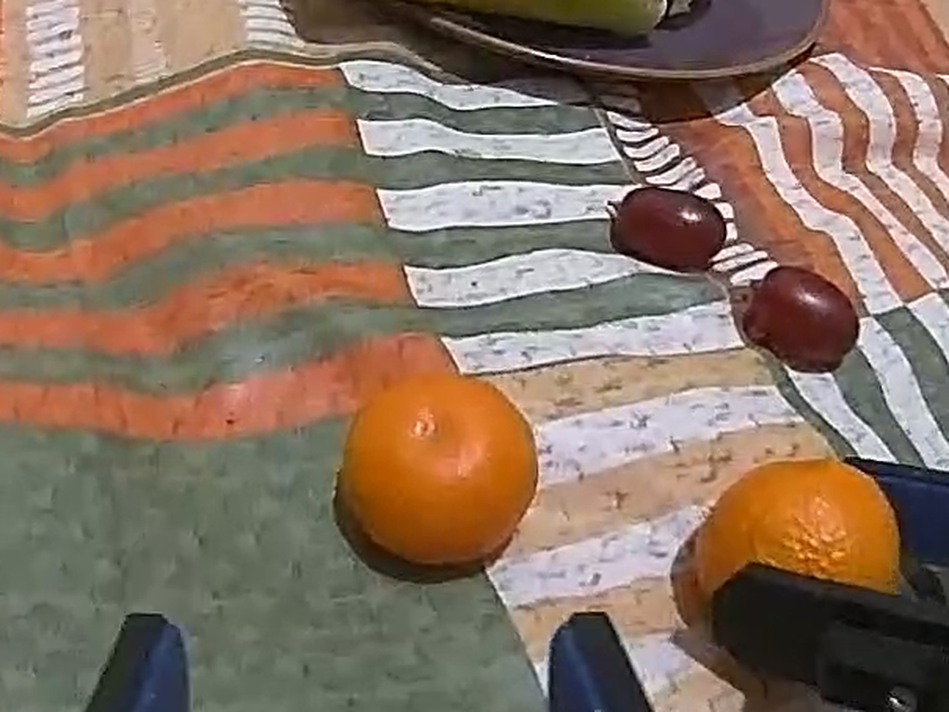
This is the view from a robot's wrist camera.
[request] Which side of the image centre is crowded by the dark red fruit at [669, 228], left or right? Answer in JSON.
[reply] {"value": "right"}
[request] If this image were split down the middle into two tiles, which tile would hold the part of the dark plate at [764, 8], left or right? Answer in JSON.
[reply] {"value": "right"}
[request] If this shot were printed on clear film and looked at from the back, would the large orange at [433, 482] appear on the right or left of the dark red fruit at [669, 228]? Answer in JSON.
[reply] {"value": "right"}
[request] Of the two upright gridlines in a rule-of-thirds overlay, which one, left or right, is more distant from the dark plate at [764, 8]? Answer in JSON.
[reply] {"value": "left"}
